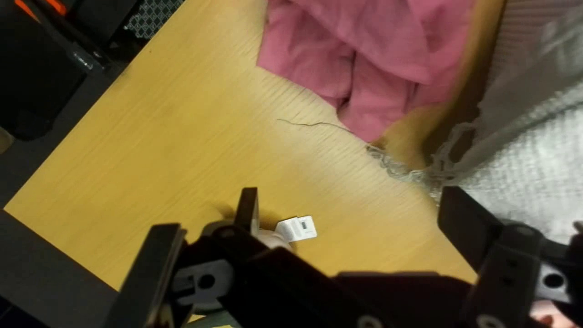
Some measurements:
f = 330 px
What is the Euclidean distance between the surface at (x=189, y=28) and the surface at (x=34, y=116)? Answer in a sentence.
Measured point to point, the surface at (x=189, y=28) and the surface at (x=34, y=116) are 8.2 in apart.

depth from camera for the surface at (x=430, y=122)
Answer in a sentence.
The range from the camera to the surface at (x=430, y=122) is 14.1 in.

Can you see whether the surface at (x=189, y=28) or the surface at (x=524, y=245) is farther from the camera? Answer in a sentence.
Depth comparison of the surface at (x=189, y=28) and the surface at (x=524, y=245): the farther is the surface at (x=189, y=28).

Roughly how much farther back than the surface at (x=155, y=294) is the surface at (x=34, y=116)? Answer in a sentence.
The depth of the surface at (x=34, y=116) exceeds that of the surface at (x=155, y=294) by 11.6 in.

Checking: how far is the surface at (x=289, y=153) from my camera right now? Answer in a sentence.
As far as I can tell, the surface at (x=289, y=153) is 14.9 in from the camera.

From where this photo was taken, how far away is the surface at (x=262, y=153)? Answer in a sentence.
The distance between the camera and the surface at (x=262, y=153) comes out to 15.0 in.

